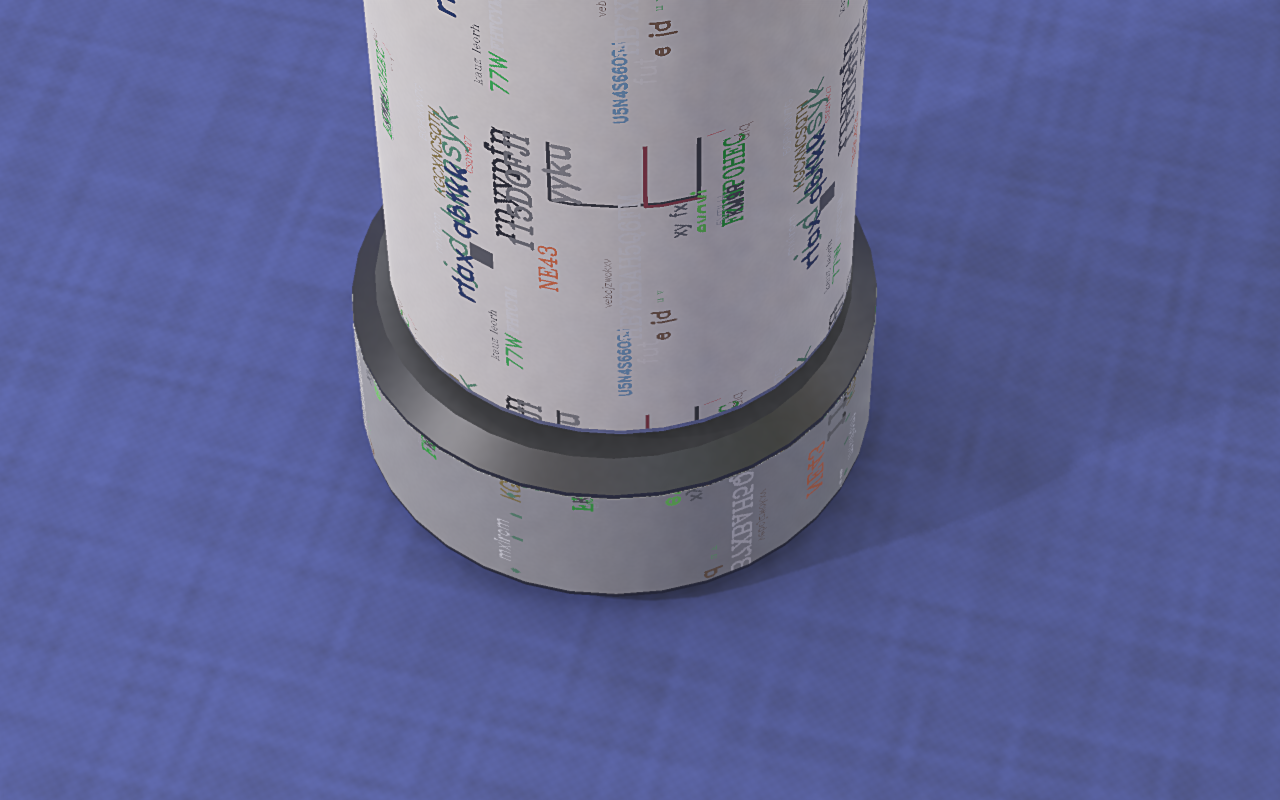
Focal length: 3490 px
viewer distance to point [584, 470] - 53.8 centimeters
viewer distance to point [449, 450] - 54.4 centimeters
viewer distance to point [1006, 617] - 56.1 centimeters
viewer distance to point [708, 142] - 48.7 centimeters
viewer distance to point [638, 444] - 53.9 centimeters
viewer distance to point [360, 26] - 64.5 centimeters
